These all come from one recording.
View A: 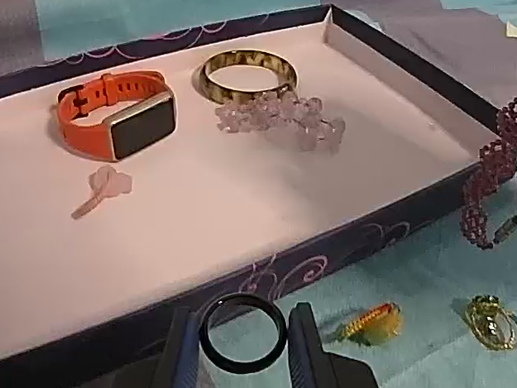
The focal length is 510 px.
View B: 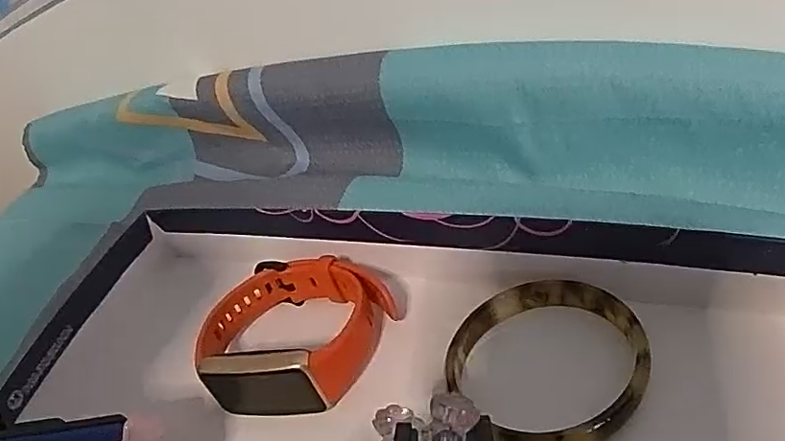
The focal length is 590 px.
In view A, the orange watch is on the left.
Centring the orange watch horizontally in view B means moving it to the right.
